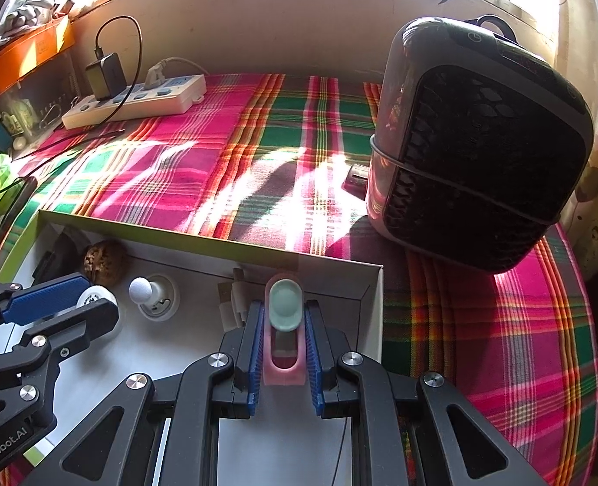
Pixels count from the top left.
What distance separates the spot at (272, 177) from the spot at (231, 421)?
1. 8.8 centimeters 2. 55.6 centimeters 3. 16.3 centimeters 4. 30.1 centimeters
3
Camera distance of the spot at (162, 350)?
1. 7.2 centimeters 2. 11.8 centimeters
2
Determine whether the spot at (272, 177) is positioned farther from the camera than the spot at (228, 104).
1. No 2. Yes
1
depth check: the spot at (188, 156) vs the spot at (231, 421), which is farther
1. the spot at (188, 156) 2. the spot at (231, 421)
1
